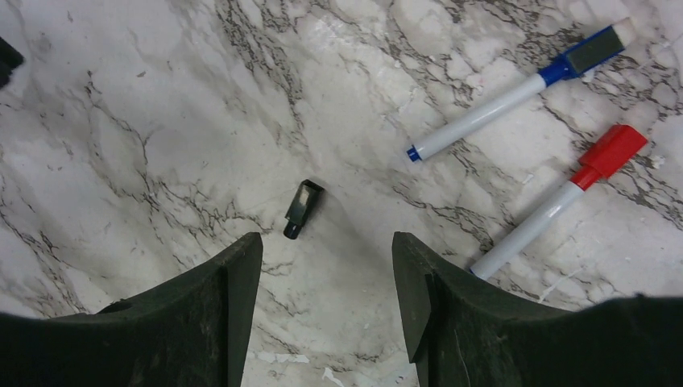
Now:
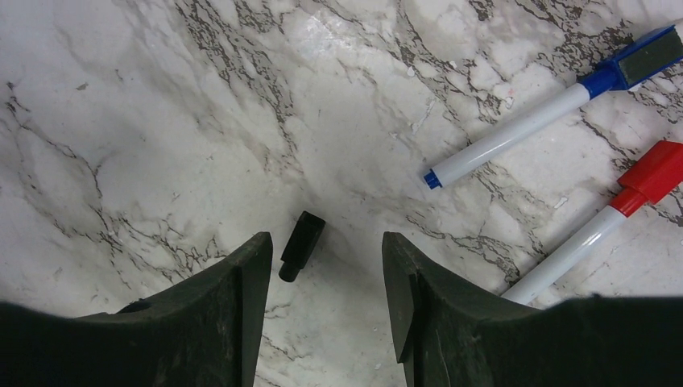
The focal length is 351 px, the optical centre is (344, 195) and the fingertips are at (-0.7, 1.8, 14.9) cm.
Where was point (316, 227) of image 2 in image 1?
[316, 192]
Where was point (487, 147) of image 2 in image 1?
[460, 127]
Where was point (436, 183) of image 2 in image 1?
[416, 157]
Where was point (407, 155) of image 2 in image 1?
[393, 133]
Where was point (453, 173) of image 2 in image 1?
[431, 149]
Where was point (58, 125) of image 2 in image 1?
[120, 104]
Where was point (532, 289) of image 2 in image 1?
[501, 257]
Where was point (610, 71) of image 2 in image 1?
[562, 63]
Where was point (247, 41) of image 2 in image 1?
[268, 39]
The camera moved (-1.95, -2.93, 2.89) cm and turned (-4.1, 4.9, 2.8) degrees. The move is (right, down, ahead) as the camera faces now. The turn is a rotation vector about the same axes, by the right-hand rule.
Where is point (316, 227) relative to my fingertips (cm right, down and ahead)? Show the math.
In image 1: (316, 192)
Lens distortion: small
With the camera's turn undone = (316, 192) rotated by (4.1, -4.9, -2.8) degrees = (285, 169)
Parallax in y = 169 - 227 = -58 px
Pixels from centre = 169 - 195 = -26 px
Depth = (focal length * move down - pixels from centre * move ahead) / parallax = (351 * (-2.93) - (-26) * 2.89) / (-58) = (-1028.43 - (-75.14)) / (-58) = -953.29 / (-58) = 16.4 cm
Right of the camera = (x - centre x) * depth / focal length = (316 - 344) * 16.4 / 351 = -1.3 cm
Down from the camera = (y - centre y) * depth / focal length = (227 - 195) * 16.4 / 351 = 1.5 cm
Offset = (right, down, depth) - fingertips = (-1.3, 1.5, 16.4) - (-0.7, 1.8, 14.9) = (-0.6, -0.3, 1.5) cm
Between the fingers? maybe
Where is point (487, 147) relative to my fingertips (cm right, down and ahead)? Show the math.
In image 1: (460, 127)
Lens distortion: small
With the camera's turn undone = (460, 127) rotated by (4.1, -4.9, -2.8) degrees = (425, 98)
Parallax in x = 425 - 487 = -62 px
Pixels from centre = 425 - 344 = 81 px
Depth = (focal length * move right - pixels from centre * move ahead) / parallax = (351 * (-1.95) - 81 * 2.89) / (-62) = (-684.45 - 234.09) / (-62) = -918.54 / (-62) = 14.8 cm
Right of the camera = (x - centre x) * depth / focal length = (487 - 344) * 14.8 / 351 = 6.0 cm
Down from the camera = (y - centre y) * depth / focal length = (147 - 195) * 14.8 / 351 = -2.0 cm
Offset = (right, down, depth) - fingertips = (6.0, -2.0, 14.8) - (-0.7, 1.8, 14.9) = (6.7, -3.8, -0.1) cm
Between the fingers? no
